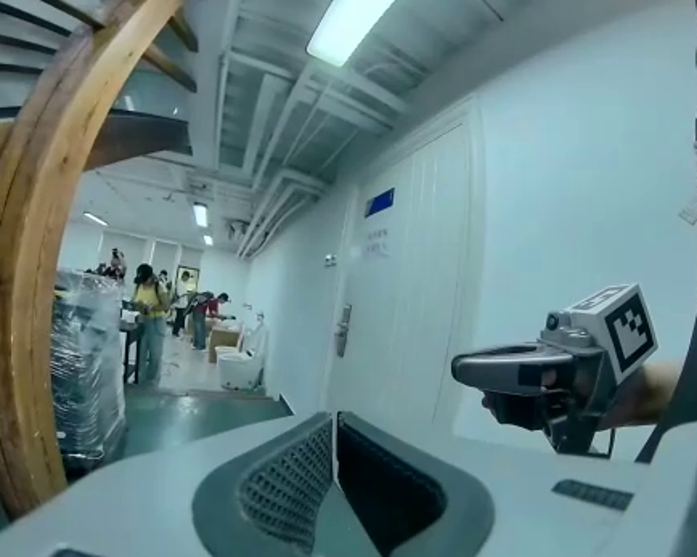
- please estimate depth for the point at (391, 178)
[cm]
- Around 142.3 cm.
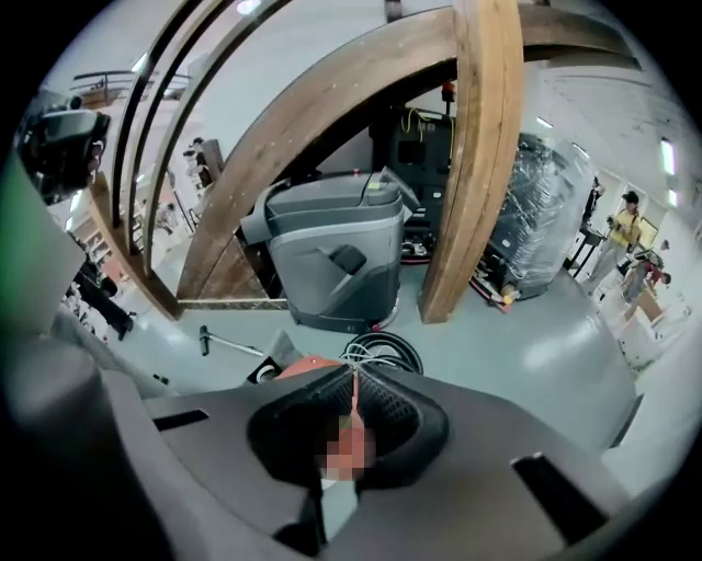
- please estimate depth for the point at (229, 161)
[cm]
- Around 45.1 cm.
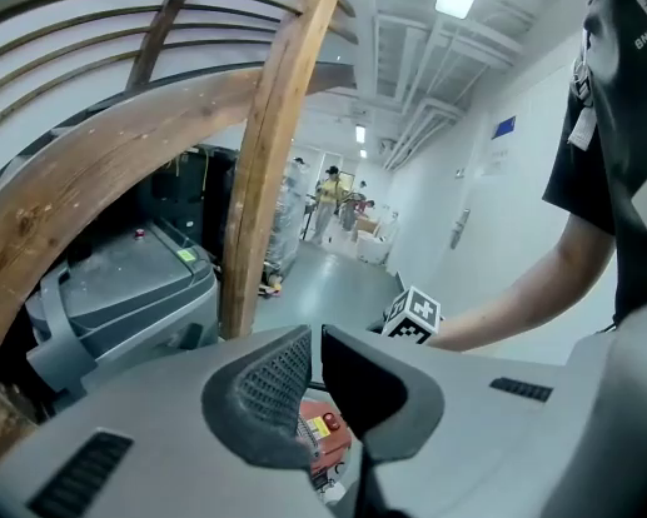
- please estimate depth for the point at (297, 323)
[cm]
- Around 142.6 cm.
